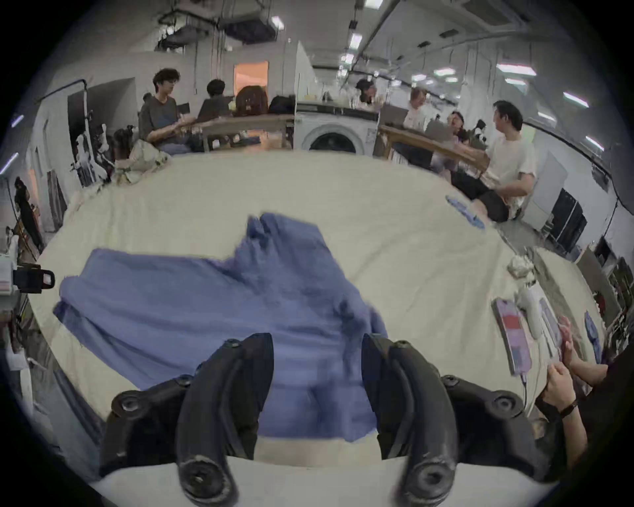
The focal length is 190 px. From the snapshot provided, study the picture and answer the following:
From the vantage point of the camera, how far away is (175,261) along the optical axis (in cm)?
26.5

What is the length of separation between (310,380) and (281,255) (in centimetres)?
18.0

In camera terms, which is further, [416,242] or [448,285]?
[416,242]

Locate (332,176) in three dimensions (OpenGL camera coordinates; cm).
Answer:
(5.0, 25.2, -58.2)

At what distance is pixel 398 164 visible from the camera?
33.37 inches

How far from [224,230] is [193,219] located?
101 millimetres

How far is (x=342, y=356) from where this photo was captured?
0.194m

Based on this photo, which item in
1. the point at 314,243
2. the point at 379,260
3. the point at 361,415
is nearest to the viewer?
the point at 361,415

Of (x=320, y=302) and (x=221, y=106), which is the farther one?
(x=221, y=106)

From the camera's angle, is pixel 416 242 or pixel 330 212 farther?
pixel 330 212

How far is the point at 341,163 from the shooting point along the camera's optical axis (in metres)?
0.726

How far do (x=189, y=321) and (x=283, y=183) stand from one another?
435mm

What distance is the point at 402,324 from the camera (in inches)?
9.13

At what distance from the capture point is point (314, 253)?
0.276m

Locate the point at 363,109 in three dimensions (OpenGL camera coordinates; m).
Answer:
(0.312, 0.969, -0.992)

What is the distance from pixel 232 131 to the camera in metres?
1.196

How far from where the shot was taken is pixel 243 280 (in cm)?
25.0

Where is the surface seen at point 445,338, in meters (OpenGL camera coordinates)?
(0.188, -0.124, -0.215)

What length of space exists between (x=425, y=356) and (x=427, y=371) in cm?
19.1

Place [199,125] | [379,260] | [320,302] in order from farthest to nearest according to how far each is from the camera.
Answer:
1. [199,125]
2. [379,260]
3. [320,302]

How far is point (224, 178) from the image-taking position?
1.764 ft

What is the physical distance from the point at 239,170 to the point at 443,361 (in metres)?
0.750

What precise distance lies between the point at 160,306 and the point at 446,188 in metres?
1.049
